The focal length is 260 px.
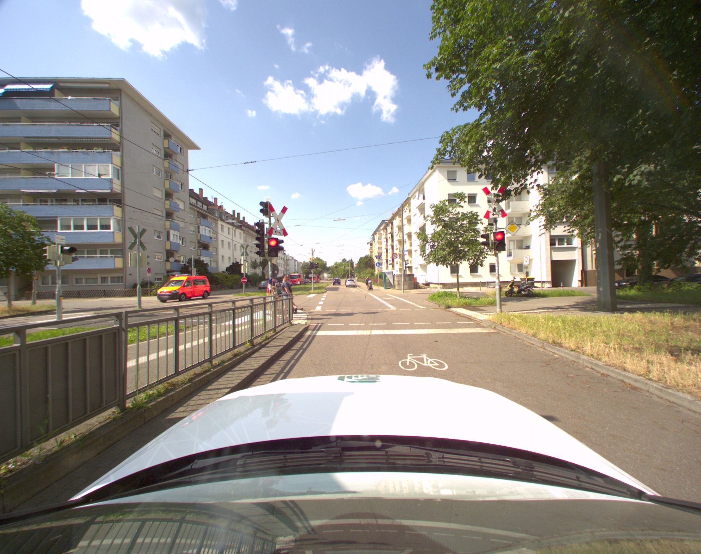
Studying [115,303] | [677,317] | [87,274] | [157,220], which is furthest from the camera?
[157,220]

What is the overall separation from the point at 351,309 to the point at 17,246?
19922 millimetres

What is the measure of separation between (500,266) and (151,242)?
140ft

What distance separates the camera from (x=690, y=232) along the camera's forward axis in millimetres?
9693

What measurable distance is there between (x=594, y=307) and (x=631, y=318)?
10.6 ft

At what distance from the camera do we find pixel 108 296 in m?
27.6

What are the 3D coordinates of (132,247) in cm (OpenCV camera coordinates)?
(-1183, -148, 1389)

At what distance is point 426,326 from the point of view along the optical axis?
7690mm

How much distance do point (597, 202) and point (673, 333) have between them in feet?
17.7

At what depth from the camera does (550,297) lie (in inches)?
611

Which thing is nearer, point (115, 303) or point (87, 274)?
point (115, 303)

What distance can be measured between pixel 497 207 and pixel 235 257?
61018 millimetres

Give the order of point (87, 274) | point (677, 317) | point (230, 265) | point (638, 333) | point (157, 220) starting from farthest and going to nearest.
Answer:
1. point (230, 265)
2. point (157, 220)
3. point (87, 274)
4. point (677, 317)
5. point (638, 333)

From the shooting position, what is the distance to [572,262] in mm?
29463

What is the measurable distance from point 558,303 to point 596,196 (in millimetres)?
4855

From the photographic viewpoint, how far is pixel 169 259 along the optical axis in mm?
34821

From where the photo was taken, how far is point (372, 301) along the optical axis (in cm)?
1713

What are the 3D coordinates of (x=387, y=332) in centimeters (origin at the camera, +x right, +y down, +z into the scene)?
(86, 153, 709)

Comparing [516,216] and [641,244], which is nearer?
[641,244]

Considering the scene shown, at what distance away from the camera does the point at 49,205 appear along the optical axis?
92.8 feet

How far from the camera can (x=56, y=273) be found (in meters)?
28.2

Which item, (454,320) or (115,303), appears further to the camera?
(115,303)

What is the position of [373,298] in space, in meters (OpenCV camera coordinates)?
(1.38, 1.69, 19.54)
